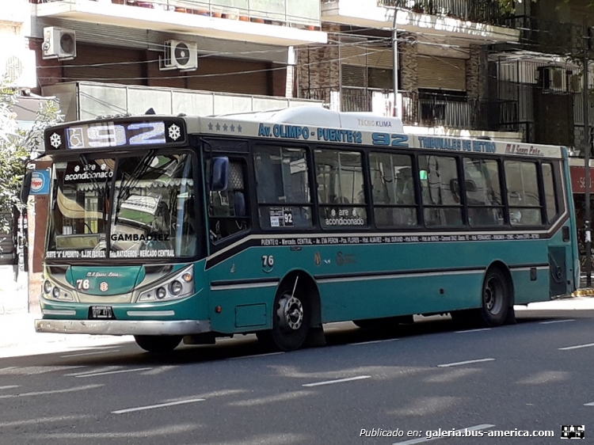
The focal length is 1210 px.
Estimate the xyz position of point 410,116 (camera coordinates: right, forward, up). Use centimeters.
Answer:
(325, 3447, 302)

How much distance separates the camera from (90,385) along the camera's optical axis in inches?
481

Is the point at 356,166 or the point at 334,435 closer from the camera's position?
the point at 334,435

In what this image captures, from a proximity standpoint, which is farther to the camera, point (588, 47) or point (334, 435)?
point (588, 47)

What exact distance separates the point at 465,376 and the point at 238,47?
18593 mm

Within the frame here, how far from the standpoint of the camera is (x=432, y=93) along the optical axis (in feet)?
118

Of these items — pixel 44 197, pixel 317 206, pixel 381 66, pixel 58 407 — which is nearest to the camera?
pixel 58 407

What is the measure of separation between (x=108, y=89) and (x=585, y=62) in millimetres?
14522

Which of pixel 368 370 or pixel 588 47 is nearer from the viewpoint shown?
pixel 368 370

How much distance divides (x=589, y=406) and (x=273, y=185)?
6.21 m

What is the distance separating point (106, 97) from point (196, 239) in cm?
1196

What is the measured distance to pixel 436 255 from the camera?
18.2 metres

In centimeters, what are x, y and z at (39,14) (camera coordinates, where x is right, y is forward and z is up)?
(-532, 2494, 430)

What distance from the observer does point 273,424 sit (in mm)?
9469

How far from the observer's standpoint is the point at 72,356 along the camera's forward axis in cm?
1627

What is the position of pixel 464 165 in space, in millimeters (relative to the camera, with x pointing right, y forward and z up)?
(2647, 19047, 895)

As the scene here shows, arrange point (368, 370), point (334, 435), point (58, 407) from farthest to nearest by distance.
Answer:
point (368, 370) > point (58, 407) > point (334, 435)

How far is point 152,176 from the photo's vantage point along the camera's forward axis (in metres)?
14.4

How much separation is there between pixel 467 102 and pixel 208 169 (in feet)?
78.0

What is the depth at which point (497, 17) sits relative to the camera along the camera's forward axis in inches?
1462

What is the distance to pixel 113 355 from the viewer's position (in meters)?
16.1

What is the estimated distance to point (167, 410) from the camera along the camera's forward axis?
33.6 feet

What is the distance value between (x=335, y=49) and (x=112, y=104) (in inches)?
359
